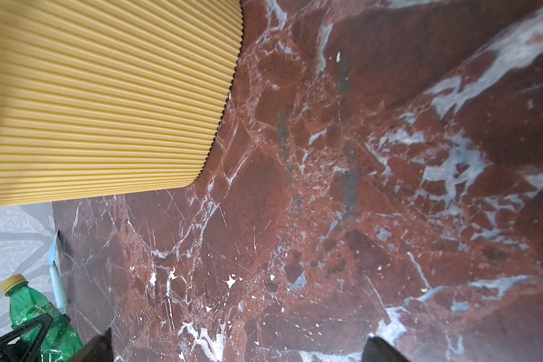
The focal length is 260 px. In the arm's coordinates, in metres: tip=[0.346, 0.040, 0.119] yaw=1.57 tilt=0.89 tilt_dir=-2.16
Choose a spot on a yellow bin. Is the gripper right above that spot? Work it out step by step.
Yellow bin: pixel (93, 56)
Where the gripper would land: (350, 277)
Offset right in the image ~ -0.102 m
Offset up in the image ~ 0.129 m
Image right, in the arm's axes = (cos(yaw), sin(yaw)) = (cos(1.57), sin(1.57)) = (0.001, 1.000)
Image up, in the arm's axes = (-sin(yaw), cos(yaw)) = (-1.000, 0.001)
Move = offset right * image right + offset up * image up = -0.102 * (0.001, 1.000) + 0.129 * (-1.000, 0.001) = (-0.129, -0.102) m
Target = tip + move = (0.346, 0.040) + (-0.129, -0.102) = (0.217, -0.062) m
Length of the move = sqrt((-0.129)**2 + (-0.102)**2) = 0.164 m
Lined up (within 0.02 m)? 0.164 >= 0.02, so no
